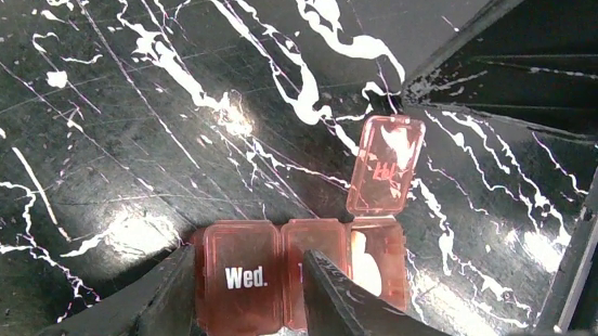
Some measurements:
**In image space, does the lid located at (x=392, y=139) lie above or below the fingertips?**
above

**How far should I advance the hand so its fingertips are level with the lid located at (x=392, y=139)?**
about 1.6 in

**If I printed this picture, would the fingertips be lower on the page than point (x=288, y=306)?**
no

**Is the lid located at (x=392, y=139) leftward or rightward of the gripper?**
right

